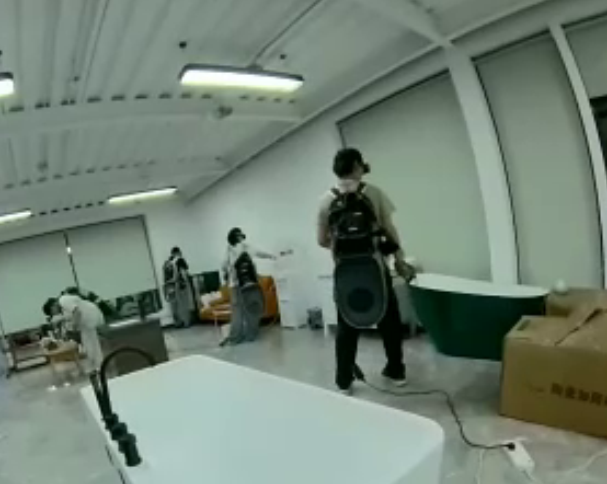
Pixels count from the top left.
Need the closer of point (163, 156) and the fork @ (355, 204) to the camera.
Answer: no fork visible
Range to the white freestanding bathtub @ (290, 452)?
Answer: 0.7 m
